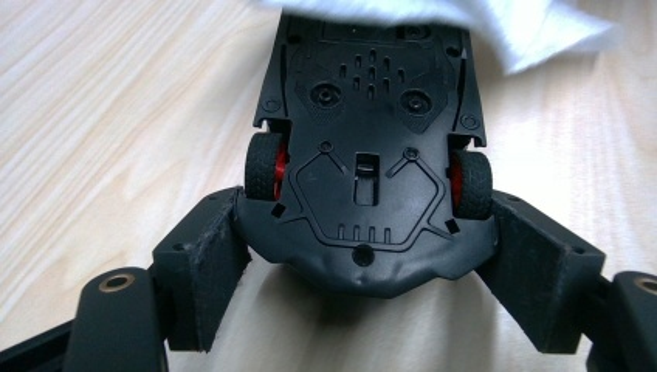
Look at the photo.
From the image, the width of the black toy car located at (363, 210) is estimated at 59 mm.
